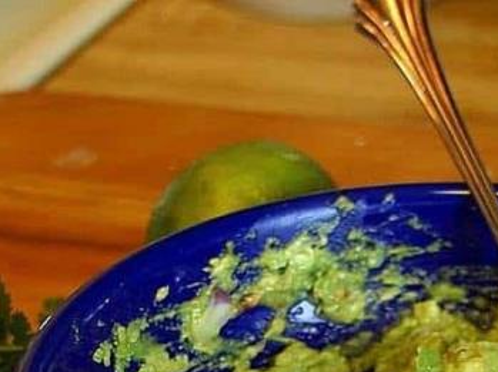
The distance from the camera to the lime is 58.7 cm.
